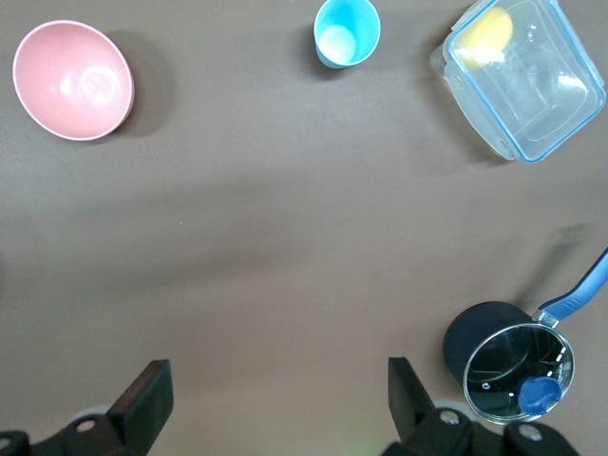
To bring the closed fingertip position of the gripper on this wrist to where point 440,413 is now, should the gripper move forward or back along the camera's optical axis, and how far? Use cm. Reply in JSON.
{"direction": "back", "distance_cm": 5.7}

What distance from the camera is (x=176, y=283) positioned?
569 mm

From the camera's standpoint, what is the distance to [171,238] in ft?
1.813

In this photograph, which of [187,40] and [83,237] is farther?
[83,237]

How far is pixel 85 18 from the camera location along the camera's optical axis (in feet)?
1.573

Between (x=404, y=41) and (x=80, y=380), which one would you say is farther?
(x=80, y=380)

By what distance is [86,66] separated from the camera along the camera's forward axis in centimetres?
48.4

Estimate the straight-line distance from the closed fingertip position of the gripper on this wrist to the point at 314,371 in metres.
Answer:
0.490

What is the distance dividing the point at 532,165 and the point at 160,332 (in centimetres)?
63.9

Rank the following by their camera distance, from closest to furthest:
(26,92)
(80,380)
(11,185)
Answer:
(26,92), (11,185), (80,380)

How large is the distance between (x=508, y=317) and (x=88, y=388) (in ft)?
2.239

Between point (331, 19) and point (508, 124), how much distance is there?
285mm

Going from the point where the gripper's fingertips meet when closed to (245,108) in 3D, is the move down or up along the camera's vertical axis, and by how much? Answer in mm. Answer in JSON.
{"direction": "up", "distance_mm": 230}

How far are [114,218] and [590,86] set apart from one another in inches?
27.15

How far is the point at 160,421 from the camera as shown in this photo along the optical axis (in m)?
0.138

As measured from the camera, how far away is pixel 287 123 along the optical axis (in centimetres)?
52.5

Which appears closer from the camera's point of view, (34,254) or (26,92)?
(26,92)

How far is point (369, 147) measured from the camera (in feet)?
1.771

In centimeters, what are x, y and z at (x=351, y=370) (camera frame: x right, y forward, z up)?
(7.6, 62.2, -24.0)

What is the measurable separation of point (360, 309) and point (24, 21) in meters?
0.618

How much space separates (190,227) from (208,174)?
8.5 cm

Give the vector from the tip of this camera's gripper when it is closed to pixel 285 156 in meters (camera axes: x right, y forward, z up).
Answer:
(-0.020, 0.372, 0.166)

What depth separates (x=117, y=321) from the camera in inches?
22.74

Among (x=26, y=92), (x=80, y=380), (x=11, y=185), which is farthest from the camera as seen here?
(x=80, y=380)

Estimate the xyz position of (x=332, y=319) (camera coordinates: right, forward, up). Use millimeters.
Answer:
(43, 598, -147)

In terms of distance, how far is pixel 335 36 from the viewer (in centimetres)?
49.7

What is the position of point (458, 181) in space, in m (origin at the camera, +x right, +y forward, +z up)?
(0.232, 0.560, 0.073)
